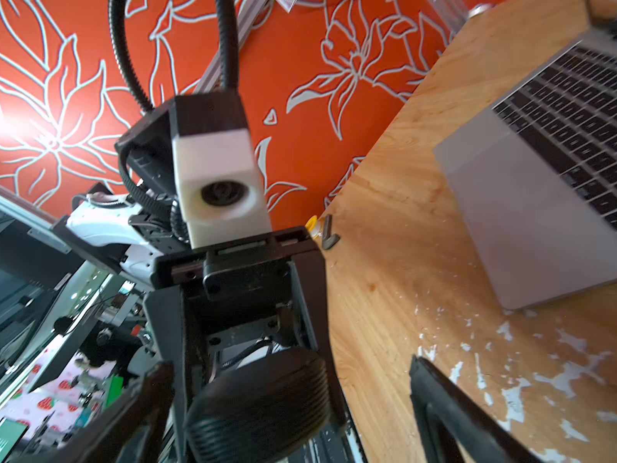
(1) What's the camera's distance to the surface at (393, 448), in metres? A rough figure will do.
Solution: 0.27 m
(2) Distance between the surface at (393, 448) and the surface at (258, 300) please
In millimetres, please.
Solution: 227 mm
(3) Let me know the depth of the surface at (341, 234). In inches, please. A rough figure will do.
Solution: 23 in
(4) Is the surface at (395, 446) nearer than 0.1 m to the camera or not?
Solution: no
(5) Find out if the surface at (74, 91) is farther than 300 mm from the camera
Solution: yes
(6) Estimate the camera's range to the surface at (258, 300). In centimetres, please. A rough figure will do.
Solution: 16 cm
